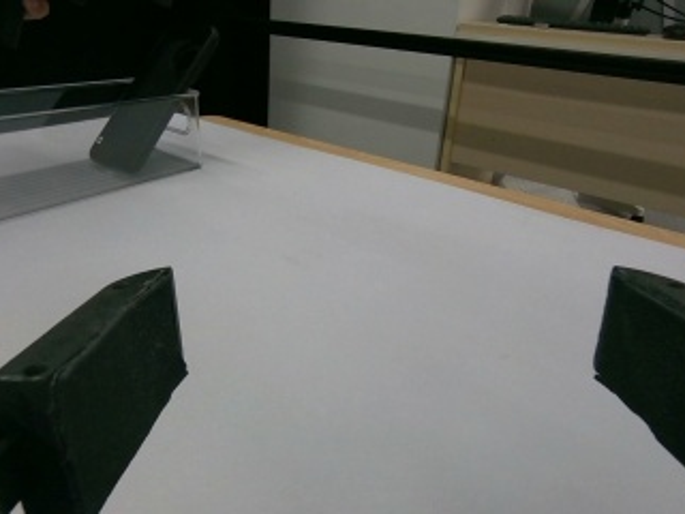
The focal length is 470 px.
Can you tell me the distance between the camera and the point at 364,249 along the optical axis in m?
0.34

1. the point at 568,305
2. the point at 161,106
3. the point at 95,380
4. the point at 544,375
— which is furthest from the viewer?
the point at 161,106

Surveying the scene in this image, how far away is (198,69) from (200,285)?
260mm

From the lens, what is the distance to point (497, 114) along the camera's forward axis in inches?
56.37

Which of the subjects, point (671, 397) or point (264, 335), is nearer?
point (671, 397)

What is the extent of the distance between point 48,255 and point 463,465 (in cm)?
28.6

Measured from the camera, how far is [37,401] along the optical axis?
57 mm

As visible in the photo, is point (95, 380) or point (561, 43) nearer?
point (95, 380)

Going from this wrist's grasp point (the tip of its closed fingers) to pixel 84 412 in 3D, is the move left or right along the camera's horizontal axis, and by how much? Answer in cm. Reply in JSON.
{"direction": "left", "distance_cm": 4.5}

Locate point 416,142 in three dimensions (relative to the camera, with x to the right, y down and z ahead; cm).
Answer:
(25.2, -39.1, 158.7)

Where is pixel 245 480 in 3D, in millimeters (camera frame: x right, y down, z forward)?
(-36, 83, 173)

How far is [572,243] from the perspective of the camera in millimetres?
365

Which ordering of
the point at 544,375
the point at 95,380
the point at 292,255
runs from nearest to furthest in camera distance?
the point at 95,380 → the point at 544,375 → the point at 292,255

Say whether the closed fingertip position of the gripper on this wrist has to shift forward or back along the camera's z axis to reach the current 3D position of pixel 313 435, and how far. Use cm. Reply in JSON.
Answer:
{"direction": "forward", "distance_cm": 8.0}

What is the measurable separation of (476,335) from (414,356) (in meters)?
0.04

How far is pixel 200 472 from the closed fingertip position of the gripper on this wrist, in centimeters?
11.7

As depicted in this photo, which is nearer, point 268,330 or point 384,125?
point 268,330

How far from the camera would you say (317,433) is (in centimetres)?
19.4

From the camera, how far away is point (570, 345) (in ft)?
0.82

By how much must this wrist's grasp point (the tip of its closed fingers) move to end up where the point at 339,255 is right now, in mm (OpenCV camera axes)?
(-12, -7, 216)

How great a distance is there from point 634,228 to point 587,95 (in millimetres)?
999

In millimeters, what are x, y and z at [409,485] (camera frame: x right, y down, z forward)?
(25, 86, 175)

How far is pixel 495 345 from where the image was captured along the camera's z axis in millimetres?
249

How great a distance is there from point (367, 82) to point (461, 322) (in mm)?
1483

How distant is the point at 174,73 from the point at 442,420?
1.349 ft

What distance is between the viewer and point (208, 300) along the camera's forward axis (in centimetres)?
27.3

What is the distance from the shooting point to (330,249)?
0.34 meters
